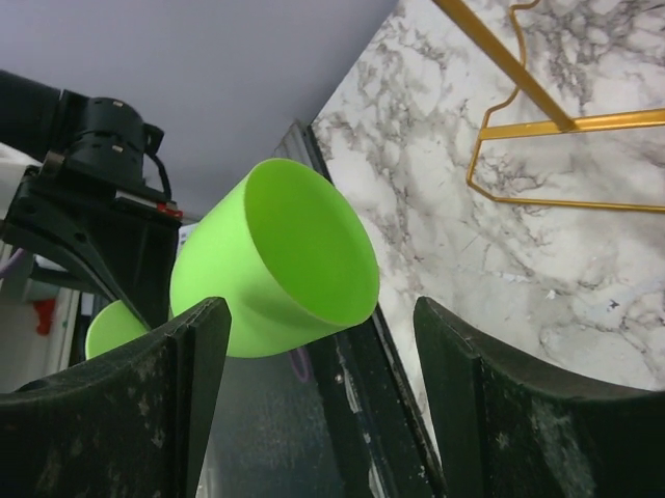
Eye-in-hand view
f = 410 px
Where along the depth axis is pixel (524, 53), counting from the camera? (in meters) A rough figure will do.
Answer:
Depth: 0.40 m.
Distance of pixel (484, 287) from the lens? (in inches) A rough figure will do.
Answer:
I'd estimate 15 in.
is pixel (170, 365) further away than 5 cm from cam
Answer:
Yes
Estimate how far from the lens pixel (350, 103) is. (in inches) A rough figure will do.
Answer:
It's about 25 in away.
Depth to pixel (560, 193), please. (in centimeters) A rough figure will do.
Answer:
Estimated at 35 cm.
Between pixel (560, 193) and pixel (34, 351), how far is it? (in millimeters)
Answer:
I'd say 2487 mm.
